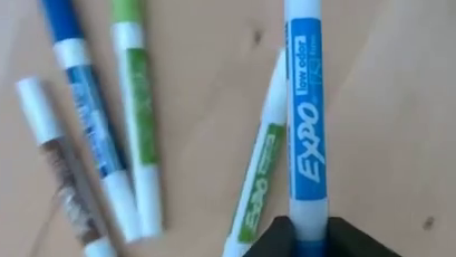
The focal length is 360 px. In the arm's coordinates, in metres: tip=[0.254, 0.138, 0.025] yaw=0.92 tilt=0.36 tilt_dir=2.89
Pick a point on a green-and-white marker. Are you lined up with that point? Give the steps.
Green-and-white marker: pixel (128, 34)
Where the gripper would land: (305, 229)
Error right in the image: about -0.070 m
Error up in the image: about 0.071 m
Image right, in the arm's axes = (cos(yaw), sin(yaw)) = (cos(0.92), sin(0.92)) = (0.606, 0.796)
Image up, in the arm's axes = (-sin(yaw), cos(yaw)) = (-0.796, 0.606)
Move = error right * image right + error up * image up = -0.070 * (0.606, 0.796) + 0.071 * (-0.796, 0.606) = (-0.099, -0.013) m
New position = tip + move = (0.254, 0.138) + (-0.099, -0.013) = (0.155, 0.125) m
Length of the move = sqrt((-0.099)^2 + (-0.013)^2) = 0.100 m
Lined up (within 0.02 m)? 0.100 >= 0.02, so no
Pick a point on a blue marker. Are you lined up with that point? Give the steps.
Blue marker: pixel (69, 47)
Where the gripper would land: (305, 229)
Error right in the image: about -0.096 m
Error up in the image: about 0.067 m
Image right, in the arm's axes = (cos(yaw), sin(yaw)) = (cos(0.92), sin(0.92)) = (0.606, 0.796)
Image up, in the arm's axes = (-sin(yaw), cos(yaw)) = (-0.796, 0.606)
Move = error right * image right + error up * image up = -0.096 * (0.606, 0.796) + 0.067 * (-0.796, 0.606) = (-0.112, -0.036) m
New position = tip + move = (0.254, 0.138) + (-0.112, -0.036) = (0.142, 0.102) m
Length of the move = sqrt((-0.112)^2 + (-0.036)^2) = 0.118 m
Lined up (within 0.02 m)? 0.118 >= 0.02, so no
